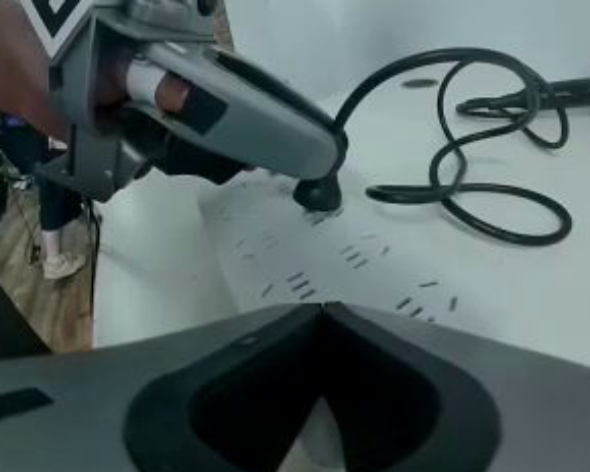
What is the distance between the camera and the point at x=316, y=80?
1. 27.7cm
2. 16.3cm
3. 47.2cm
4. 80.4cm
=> 4
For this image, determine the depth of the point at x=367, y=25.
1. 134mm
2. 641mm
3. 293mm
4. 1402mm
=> 2
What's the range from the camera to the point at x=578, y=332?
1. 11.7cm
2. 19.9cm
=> 1
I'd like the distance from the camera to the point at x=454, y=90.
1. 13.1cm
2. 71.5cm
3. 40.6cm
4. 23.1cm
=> 3
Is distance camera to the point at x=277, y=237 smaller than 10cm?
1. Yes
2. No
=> 2
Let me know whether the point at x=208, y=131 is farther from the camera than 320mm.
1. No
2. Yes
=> 1
